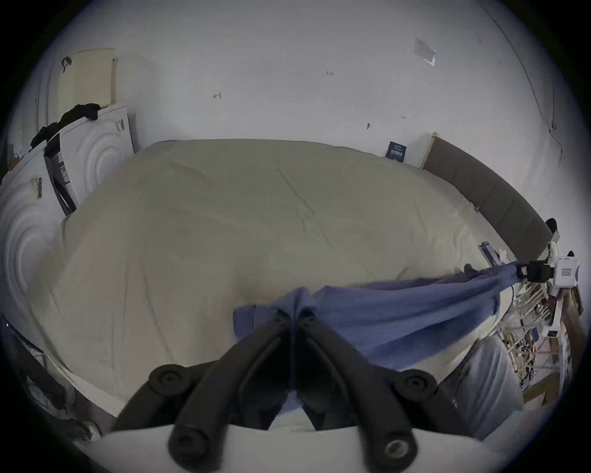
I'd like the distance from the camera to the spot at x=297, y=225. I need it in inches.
14.2in

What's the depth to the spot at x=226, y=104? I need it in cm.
78.9cm

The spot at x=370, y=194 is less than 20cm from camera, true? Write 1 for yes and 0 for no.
0

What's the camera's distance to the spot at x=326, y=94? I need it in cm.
81.7cm

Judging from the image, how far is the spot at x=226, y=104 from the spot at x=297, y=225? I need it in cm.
96.7cm

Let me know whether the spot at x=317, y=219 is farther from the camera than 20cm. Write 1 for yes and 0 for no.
1

